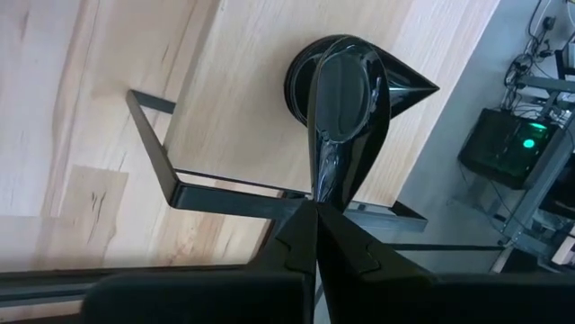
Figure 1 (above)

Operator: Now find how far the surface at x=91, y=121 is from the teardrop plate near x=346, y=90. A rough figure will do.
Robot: About 22 centimetres
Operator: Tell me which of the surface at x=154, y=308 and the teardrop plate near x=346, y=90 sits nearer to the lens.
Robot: The surface at x=154, y=308
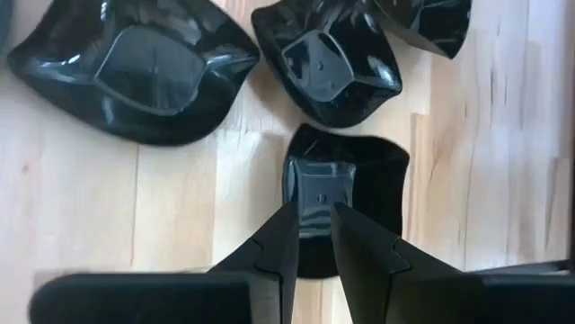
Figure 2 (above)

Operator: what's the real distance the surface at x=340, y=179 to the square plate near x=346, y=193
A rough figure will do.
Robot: About 1 centimetre
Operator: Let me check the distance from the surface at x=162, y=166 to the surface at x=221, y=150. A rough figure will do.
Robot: About 4 centimetres
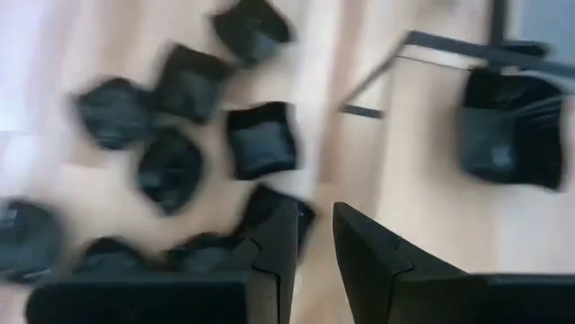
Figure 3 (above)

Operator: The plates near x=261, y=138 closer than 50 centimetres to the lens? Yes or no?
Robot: Yes
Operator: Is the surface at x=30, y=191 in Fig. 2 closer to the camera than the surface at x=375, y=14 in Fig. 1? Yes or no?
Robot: Yes
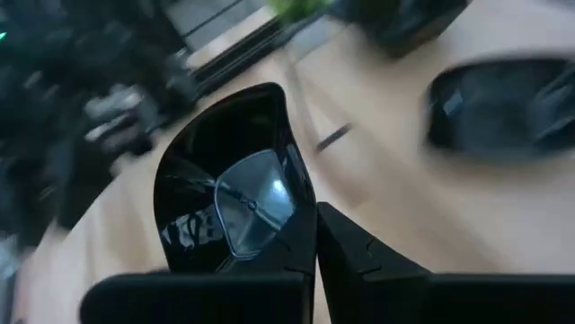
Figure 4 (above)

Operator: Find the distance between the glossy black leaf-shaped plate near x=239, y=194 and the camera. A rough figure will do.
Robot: About 12 centimetres
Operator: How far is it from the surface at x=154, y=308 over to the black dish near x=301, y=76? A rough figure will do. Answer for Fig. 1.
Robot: About 13 centimetres
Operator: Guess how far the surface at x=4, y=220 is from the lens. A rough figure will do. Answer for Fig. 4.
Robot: About 24 centimetres
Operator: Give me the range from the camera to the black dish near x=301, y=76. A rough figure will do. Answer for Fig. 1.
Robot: About 15 centimetres
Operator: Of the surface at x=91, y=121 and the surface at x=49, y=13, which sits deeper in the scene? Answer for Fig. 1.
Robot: The surface at x=91, y=121
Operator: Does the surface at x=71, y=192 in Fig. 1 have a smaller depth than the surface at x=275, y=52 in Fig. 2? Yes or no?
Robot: No
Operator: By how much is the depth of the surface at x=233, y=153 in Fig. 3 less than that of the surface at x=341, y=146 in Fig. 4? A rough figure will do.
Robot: 8 centimetres
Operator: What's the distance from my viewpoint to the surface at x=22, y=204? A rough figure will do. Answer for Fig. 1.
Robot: About 24 centimetres
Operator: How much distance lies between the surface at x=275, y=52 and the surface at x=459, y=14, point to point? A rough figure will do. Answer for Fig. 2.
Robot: About 14 centimetres
